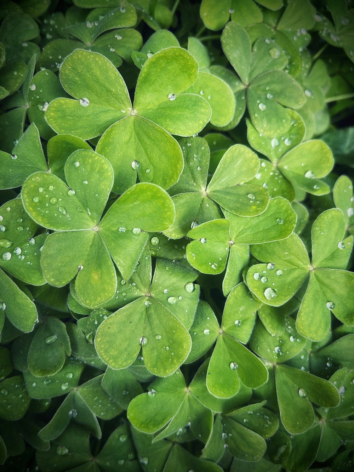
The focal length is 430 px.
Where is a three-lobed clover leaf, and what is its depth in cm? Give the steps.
Location: (129, 119)
Edges: (65, 89), (199, 130)
Apparent size = sqrt((199 - 65)^2 + (130 - 89)^2) = 140 px
True size ≈ 2.9 cm
Depth = focal length * true size / apparent size = 430 * 2.9 / 140 = 8.9 cm
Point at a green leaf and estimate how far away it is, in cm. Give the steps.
Location: (135, 223)
Edges: (114, 260), (158, 186)
Apparent size = sqrt((158 - 114)^2 + (260 - 186)^2) = 86 px
True size ≈ 1.7 cm
Depth = focal length * true size / apparent size = 430 * 1.7 / 86 = 8.5 cm
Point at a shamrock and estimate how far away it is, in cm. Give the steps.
Location: (89, 226)
Edges: (66, 161), (116, 288)
Apparent size = sqrt((116 - 66)^2 + (288 - 161)^2) = 136 px
True size ≈ 2.7 cm
Depth = focal length * true size / apparent size = 430 * 2.7 / 136 = 8.5 cm
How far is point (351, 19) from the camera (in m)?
0.121
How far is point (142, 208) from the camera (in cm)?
8.3
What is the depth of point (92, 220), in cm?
8.8
